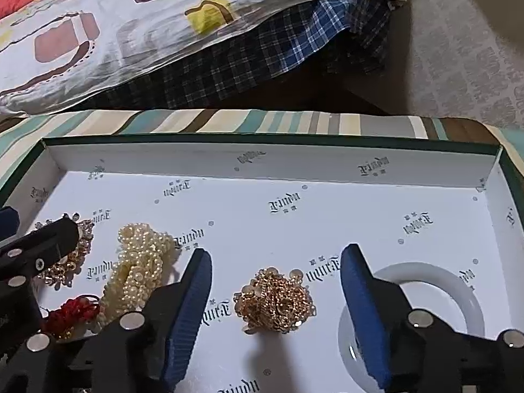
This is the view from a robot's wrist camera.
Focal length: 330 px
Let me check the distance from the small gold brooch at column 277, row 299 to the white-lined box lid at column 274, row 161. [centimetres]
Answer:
8.2
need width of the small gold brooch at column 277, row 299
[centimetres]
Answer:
3.6
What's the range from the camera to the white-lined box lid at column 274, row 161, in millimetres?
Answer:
198
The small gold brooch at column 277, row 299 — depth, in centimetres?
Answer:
15.0
